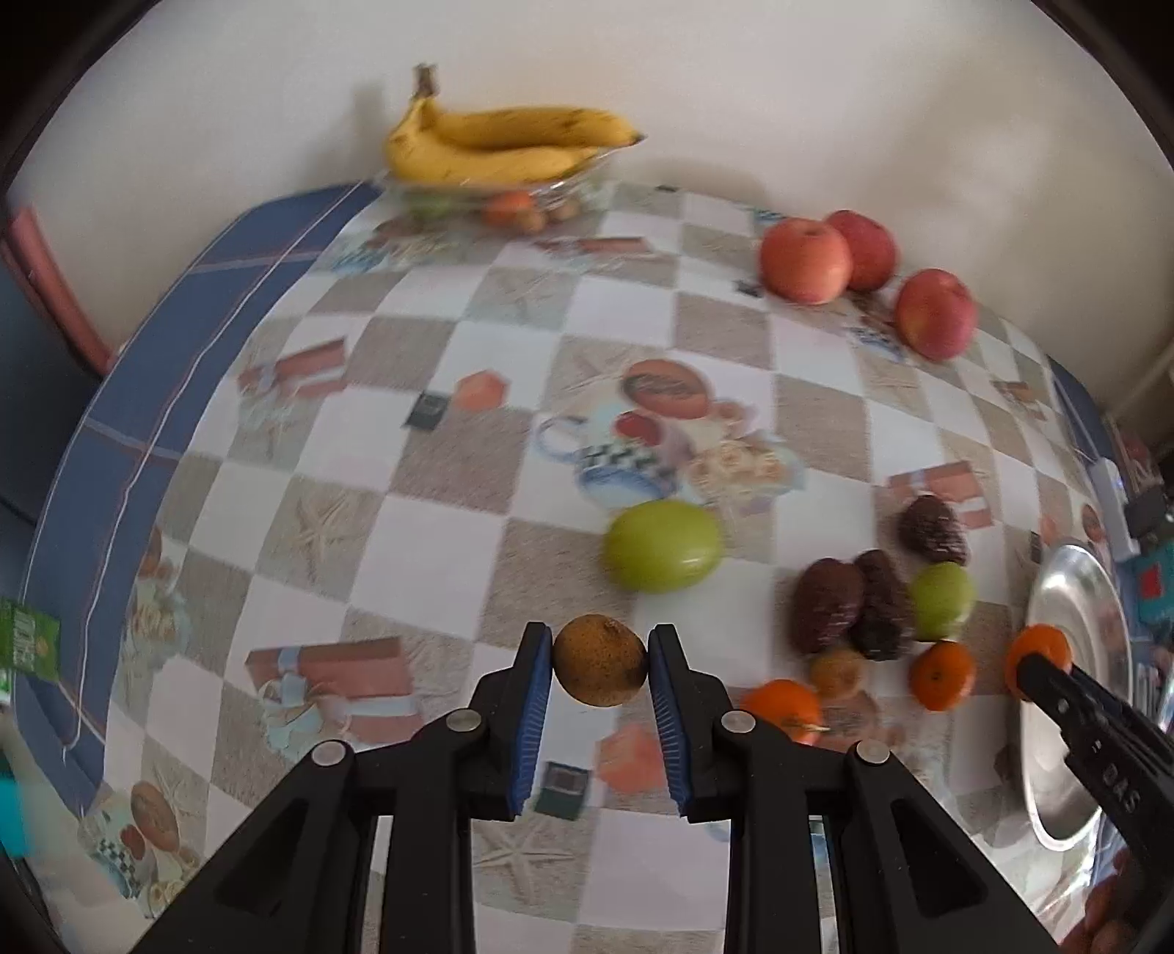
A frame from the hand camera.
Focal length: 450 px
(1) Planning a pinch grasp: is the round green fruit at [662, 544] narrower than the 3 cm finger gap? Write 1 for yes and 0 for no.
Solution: 0
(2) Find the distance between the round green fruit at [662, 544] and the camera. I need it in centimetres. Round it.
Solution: roughly 18 cm
